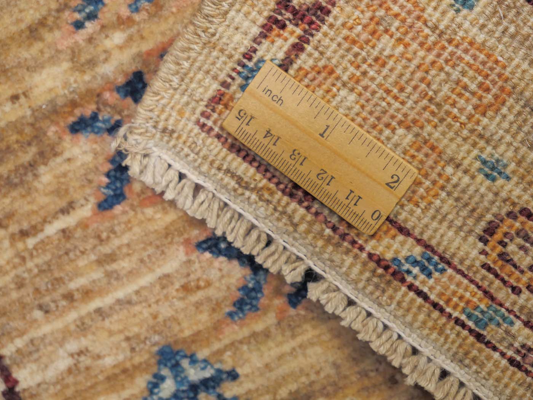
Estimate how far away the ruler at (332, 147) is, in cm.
55.1
